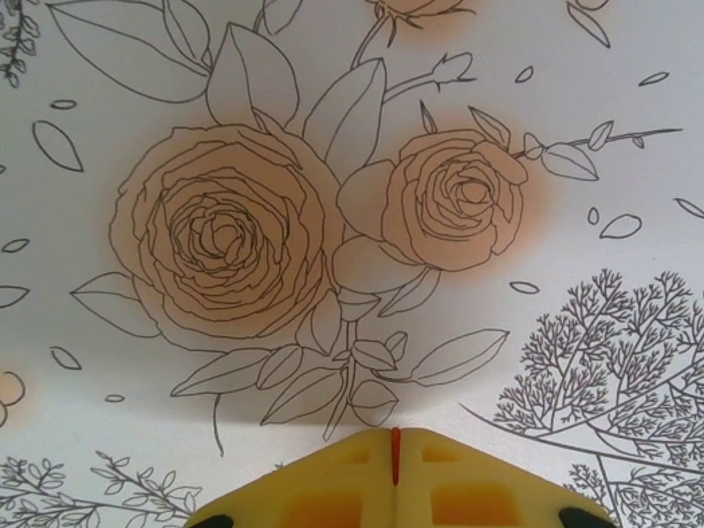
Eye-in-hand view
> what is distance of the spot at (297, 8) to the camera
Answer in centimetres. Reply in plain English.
Looking through the camera, the spot at (297, 8) is about 8.6 centimetres away.
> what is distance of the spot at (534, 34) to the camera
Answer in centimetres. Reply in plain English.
Looking through the camera, the spot at (534, 34) is about 8.9 centimetres away.
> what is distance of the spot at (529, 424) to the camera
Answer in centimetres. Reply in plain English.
Looking through the camera, the spot at (529, 424) is about 10.5 centimetres away.
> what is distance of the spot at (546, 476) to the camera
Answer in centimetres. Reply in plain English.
Looking through the camera, the spot at (546, 476) is about 10.8 centimetres away.
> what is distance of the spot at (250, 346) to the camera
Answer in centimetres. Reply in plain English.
Looking through the camera, the spot at (250, 346) is about 9.7 centimetres away.
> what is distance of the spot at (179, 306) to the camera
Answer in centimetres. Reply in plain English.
Looking through the camera, the spot at (179, 306) is about 9.5 centimetres away.
